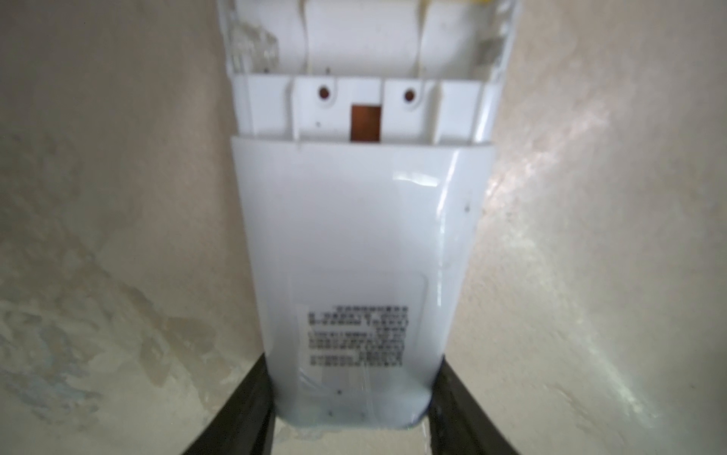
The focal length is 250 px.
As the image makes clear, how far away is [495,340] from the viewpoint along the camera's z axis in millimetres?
90

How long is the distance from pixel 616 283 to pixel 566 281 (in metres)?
0.015

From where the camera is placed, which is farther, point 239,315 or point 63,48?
point 239,315

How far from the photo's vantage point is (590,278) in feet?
0.254

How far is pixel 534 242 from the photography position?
2.88 inches

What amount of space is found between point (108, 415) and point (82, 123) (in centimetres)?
13.6

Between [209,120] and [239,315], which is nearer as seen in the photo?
[209,120]

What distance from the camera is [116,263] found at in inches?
3.29

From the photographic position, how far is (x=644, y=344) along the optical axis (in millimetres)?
88

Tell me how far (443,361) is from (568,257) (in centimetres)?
4.7

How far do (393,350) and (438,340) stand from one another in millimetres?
12

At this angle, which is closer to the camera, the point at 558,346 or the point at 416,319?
the point at 416,319

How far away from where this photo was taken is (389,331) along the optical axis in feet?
0.217

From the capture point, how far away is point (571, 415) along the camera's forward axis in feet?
0.350

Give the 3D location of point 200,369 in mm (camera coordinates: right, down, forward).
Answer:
(-61, 58, 105)

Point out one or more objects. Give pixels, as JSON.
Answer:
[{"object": "white remote", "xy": [354, 220]}]

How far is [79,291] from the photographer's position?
0.090 meters

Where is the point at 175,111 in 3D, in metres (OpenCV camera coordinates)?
(-0.042, -0.025, 0.062)
